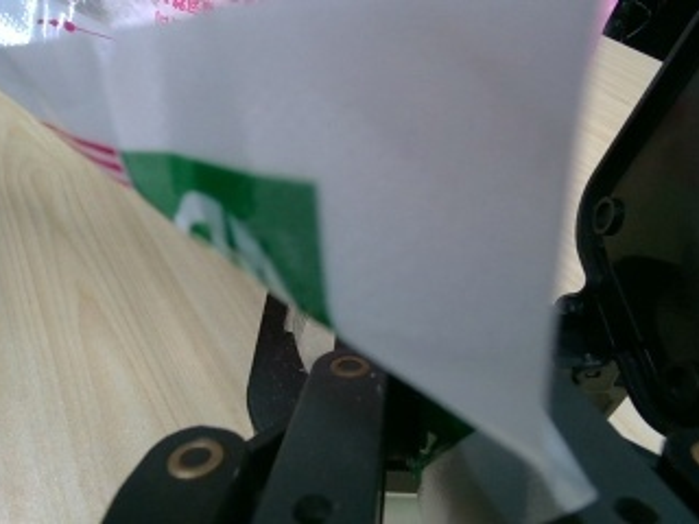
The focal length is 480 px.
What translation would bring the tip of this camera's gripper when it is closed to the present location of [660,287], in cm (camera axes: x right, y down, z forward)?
(5.6, -0.1, -0.9)

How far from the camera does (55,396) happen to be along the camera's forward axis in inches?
7.49

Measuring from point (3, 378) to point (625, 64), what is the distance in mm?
526

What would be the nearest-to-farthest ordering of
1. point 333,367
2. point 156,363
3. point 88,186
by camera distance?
point 333,367, point 156,363, point 88,186

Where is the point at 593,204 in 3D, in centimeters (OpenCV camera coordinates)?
(6.8, -1.6, 12.9)

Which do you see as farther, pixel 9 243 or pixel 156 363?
pixel 9 243

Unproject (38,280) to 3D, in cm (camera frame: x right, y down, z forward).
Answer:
(-14.6, 0.9, 22.8)

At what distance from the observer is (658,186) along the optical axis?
10.7cm

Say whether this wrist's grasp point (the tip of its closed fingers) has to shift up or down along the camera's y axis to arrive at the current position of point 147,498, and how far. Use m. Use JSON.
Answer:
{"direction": "down", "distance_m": 0.020}

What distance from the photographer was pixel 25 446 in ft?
0.580

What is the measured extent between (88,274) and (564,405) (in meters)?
0.227

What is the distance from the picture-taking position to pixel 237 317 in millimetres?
220

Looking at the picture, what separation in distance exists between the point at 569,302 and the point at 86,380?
0.183m

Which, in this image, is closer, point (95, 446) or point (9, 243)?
point (95, 446)

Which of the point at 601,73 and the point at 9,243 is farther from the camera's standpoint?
the point at 601,73

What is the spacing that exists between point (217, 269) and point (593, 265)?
17.4 centimetres

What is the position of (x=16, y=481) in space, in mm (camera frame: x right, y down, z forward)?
(-116, 76, 169)

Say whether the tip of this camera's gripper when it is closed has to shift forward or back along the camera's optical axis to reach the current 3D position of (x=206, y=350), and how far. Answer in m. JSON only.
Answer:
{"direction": "forward", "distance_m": 0.096}

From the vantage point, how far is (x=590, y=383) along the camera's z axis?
9.5cm

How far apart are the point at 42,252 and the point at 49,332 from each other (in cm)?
5.2

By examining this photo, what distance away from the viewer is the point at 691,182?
0.320 feet

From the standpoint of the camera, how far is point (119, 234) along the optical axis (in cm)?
25.1

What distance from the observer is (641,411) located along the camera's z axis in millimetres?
99

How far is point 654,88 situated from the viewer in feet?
0.352

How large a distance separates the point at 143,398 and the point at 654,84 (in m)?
0.199

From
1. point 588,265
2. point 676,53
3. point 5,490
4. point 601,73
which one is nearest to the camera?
point 676,53

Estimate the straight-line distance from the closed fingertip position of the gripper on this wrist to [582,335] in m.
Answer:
0.048
